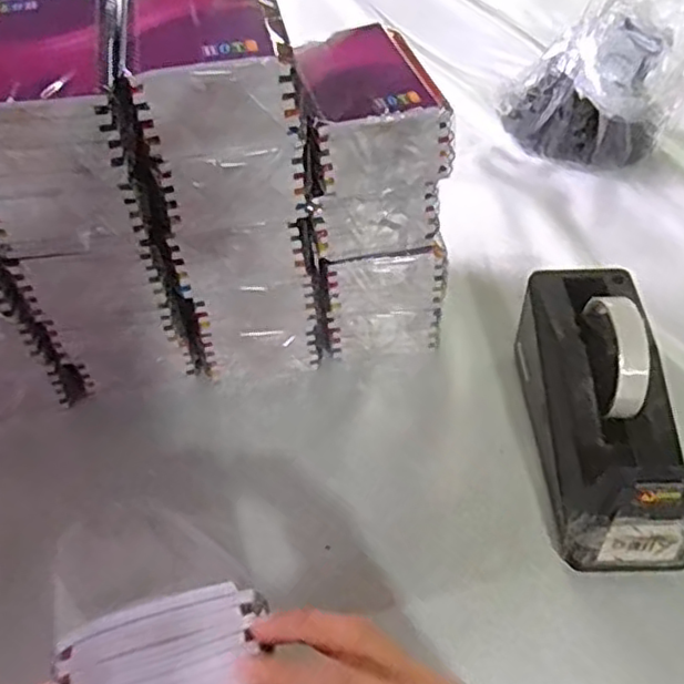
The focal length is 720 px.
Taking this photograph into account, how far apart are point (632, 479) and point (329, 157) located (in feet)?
0.882

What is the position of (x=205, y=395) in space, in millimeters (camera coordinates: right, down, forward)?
(-111, 43, 585)

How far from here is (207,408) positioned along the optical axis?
1.895 ft

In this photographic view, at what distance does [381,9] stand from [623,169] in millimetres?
623

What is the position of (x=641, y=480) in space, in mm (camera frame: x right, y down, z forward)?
(173, 80, 420)

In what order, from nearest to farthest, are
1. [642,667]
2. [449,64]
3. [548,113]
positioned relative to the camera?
[642,667] < [548,113] < [449,64]

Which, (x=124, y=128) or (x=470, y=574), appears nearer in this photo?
(x=124, y=128)

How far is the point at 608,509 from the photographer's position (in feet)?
1.414

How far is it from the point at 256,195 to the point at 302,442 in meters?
0.200

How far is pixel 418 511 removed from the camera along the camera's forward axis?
512 millimetres

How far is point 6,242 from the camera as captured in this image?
1.438 ft

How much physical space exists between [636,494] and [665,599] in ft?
0.290

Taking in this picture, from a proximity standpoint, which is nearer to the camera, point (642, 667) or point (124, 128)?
point (124, 128)

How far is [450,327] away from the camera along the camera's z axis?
633mm

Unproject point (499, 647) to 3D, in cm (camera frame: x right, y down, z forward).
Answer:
(9.5, 18.5, 44.5)

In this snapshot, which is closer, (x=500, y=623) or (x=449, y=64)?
(x=500, y=623)

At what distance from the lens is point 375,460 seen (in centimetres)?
54.4

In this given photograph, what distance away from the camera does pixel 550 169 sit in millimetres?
789

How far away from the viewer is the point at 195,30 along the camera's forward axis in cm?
42.6

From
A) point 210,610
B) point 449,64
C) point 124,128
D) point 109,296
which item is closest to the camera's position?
point 210,610

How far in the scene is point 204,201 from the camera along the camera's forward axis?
44.9 cm

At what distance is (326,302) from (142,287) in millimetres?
149

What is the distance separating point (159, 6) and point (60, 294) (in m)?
0.196
